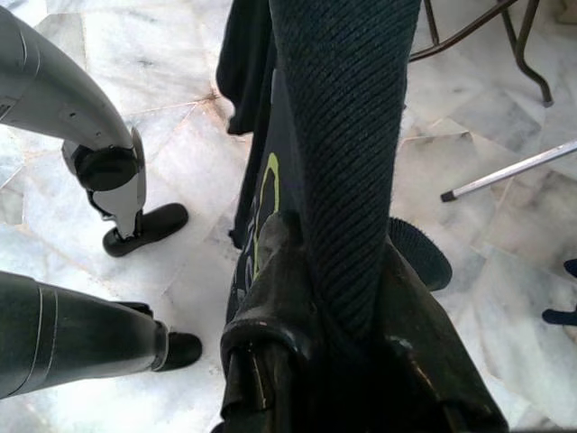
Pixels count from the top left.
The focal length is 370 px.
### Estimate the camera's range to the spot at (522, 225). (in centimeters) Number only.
95.0

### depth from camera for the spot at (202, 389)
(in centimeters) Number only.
72.7

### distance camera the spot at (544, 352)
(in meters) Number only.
0.853

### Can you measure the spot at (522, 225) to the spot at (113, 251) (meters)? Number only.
1.012

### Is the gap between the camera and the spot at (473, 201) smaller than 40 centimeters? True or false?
false

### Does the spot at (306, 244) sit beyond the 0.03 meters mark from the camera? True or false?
true

